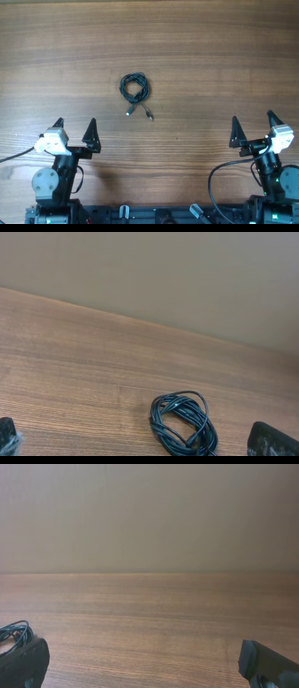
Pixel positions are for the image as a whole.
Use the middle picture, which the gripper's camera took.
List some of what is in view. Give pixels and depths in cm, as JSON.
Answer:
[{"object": "coil", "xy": [184, 424], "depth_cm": 36.1}]

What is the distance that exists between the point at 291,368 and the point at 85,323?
22.84 inches

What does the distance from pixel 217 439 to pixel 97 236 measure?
18.20 inches

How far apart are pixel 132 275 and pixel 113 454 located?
422 mm

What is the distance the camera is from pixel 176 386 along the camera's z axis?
1.444 feet

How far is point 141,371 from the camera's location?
0.444m

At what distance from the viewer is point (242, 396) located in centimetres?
48.6

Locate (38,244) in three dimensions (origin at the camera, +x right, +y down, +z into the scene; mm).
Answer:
(-241, -217, 512)

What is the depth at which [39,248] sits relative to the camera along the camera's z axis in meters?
0.516

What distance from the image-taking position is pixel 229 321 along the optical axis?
0.696 meters

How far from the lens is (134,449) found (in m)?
0.296

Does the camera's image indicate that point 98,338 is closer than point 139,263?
Yes

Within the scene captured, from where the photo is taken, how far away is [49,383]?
0.339 metres

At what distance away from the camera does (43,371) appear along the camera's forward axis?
0.354m

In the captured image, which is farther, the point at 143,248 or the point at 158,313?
the point at 158,313

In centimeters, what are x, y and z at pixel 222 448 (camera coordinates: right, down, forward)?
(10.3, 14.9, 34.9)

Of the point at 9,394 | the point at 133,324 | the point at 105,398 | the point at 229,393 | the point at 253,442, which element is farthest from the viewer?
the point at 133,324

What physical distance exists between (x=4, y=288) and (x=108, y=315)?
247mm
